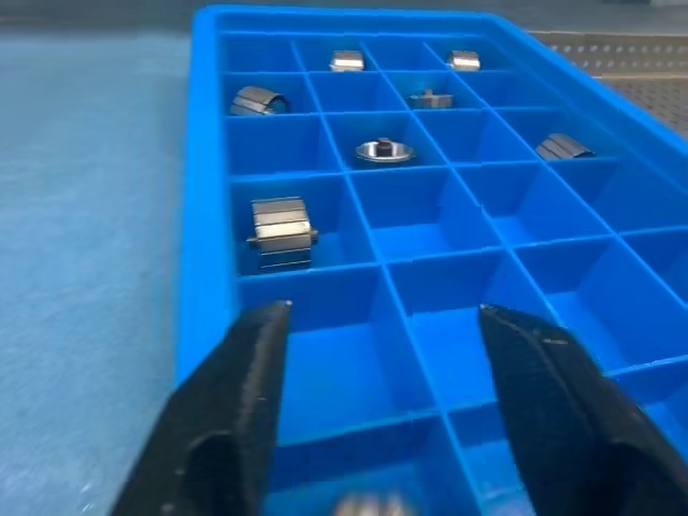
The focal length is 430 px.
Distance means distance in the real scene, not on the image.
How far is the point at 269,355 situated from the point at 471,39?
0.326 meters

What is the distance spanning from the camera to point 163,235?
0.654 ft

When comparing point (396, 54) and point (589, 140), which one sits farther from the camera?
point (396, 54)

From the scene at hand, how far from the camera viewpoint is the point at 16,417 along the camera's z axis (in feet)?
0.441

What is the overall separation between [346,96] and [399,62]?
0.073m

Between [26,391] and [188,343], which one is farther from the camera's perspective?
[26,391]

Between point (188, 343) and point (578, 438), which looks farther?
point (188, 343)

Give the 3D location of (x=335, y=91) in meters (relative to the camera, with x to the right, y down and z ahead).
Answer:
(-0.005, -0.107, 0.268)

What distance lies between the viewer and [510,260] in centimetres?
16.7

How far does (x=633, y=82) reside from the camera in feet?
1.412

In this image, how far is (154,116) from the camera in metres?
0.272

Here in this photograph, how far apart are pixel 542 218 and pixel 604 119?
7.8cm

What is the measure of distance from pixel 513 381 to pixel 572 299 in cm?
13.4

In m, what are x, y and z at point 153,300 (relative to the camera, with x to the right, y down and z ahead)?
(-0.077, 0.016, 0.172)

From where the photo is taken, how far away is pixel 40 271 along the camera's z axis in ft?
0.583

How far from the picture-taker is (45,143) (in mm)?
243

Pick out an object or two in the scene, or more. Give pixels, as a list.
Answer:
- roller (364,505)

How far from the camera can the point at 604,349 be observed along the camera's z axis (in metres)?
0.179
